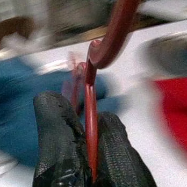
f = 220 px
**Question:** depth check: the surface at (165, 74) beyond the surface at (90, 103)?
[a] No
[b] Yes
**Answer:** [b]

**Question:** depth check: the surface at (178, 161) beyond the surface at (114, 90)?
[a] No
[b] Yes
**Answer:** [a]

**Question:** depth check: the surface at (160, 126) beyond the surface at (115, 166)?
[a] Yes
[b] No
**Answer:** [a]

